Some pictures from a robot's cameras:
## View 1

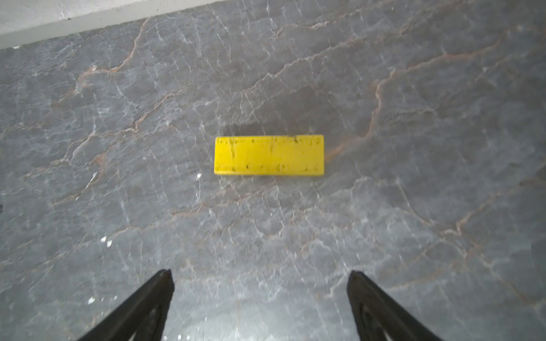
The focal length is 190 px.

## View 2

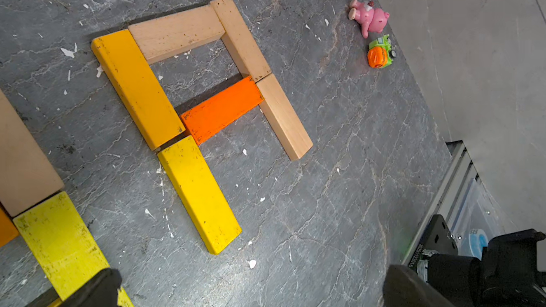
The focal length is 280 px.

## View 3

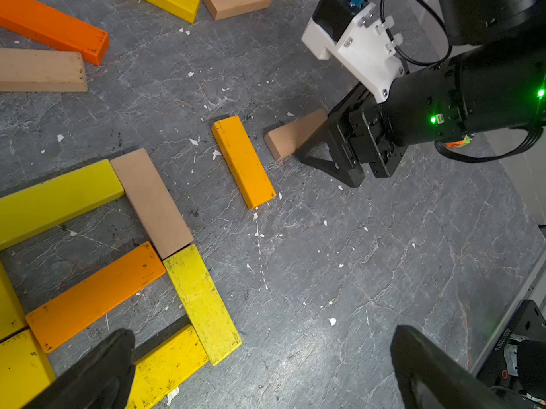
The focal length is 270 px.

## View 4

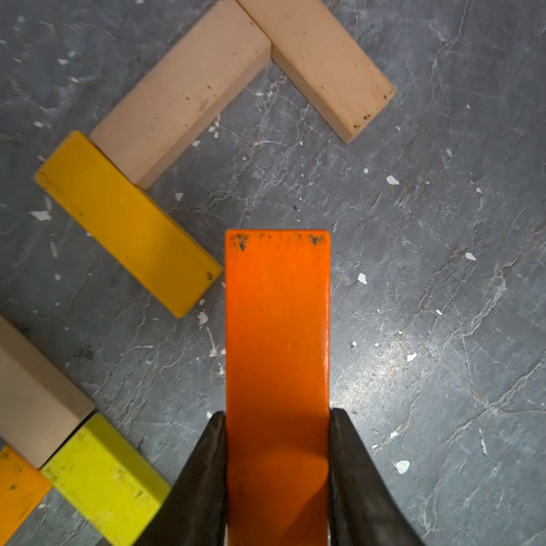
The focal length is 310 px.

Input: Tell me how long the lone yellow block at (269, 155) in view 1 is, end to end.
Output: About 9 centimetres, I think.
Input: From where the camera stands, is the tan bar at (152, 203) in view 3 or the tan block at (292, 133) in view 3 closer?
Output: Pretty sure it's the tan bar.
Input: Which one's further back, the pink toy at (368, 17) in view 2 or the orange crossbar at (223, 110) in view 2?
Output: The more distant is the pink toy.
